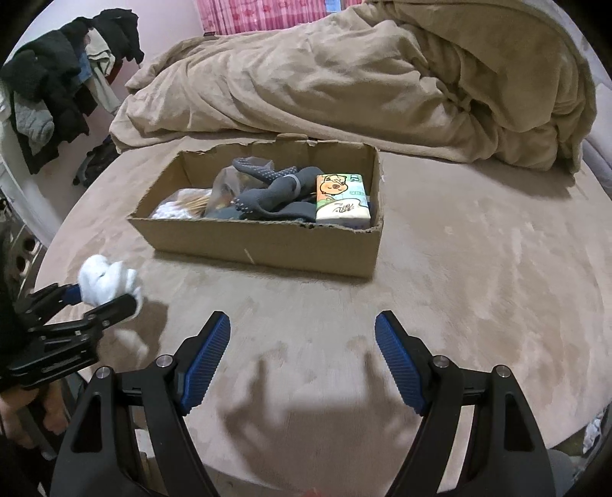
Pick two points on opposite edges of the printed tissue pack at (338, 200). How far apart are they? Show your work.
True size ≈ 4.5 cm
Endpoints: (316, 200), (367, 201)
Size in the image = √((367 - 316)² + (201 - 200)²) = 51 px
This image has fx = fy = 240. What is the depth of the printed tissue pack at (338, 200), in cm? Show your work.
Distance from the camera = focal length · true size / size in the image = 240 · 4.5 / 51 = 21.2 cm
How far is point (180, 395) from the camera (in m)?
0.061
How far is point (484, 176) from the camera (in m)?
0.291
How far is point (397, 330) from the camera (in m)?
0.096
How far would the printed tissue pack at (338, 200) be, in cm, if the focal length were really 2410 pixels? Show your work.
Distance from the camera = focal length · true size / size in the image = 2410 · 4.5 / 51 = 212.6 cm
